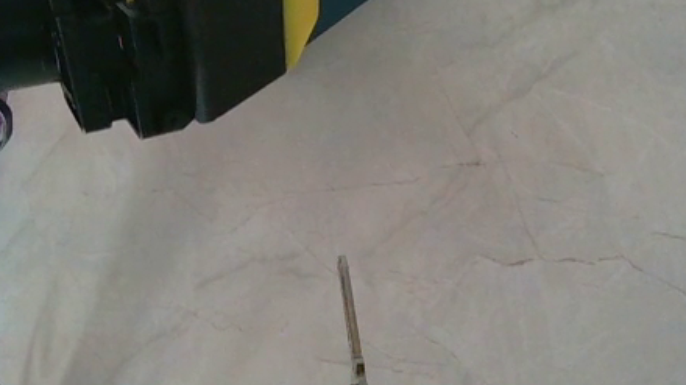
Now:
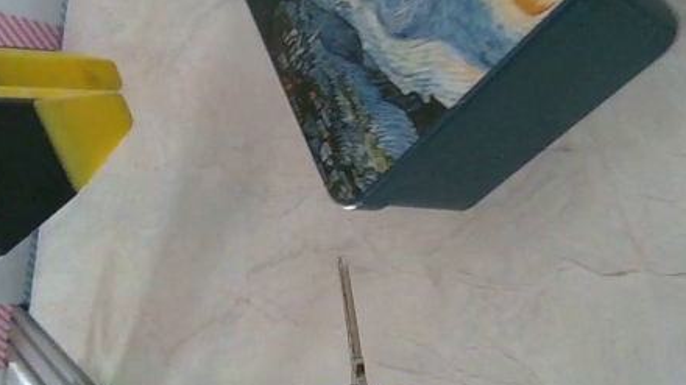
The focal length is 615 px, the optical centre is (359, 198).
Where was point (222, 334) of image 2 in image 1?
[168, 348]
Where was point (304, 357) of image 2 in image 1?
[249, 361]
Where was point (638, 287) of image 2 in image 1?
[534, 273]
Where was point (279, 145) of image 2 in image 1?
[229, 169]
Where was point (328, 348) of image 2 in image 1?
[271, 350]
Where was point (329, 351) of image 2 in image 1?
[273, 353]
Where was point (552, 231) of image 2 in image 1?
[466, 231]
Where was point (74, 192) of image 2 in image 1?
moved
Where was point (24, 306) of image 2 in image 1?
out of view
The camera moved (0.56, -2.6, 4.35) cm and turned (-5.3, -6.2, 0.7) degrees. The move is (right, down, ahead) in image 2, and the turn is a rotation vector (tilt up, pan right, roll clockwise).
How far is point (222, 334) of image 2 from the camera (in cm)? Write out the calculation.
Same point in image 1: (168, 348)
Lens distortion: small
With the camera's turn undone = (168, 348) rotated by (5.3, 6.2, -0.7) degrees = (243, 288)
Parallax in y = 288 - 334 = -46 px
Pixels from centre = 288 - 198 = 90 px
Depth = (focal length * move down - pixels from centre * move ahead) / parallax = (615 * (-2.6) - 90 * 4.35) / (-46) = (-1599 - 391.5) / (-46) = -1990.5 / (-46) = 43.3 cm
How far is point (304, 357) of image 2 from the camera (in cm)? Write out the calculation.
Same point in image 1: (249, 361)
Lens distortion: small
With the camera's turn undone = (249, 361) rotated by (5.3, 6.2, -0.7) degrees = (320, 301)
Parallax in y = 301 - 357 = -56 px
Pixels from centre = 301 - 198 = 103 px
Depth = (focal length * move down - pixels from centre * move ahead) / parallax = (615 * (-2.6) - 103 * 4.35) / (-56) = (-1599 - 448.05) / (-56) = -2047.05 / (-56) = 36.6 cm
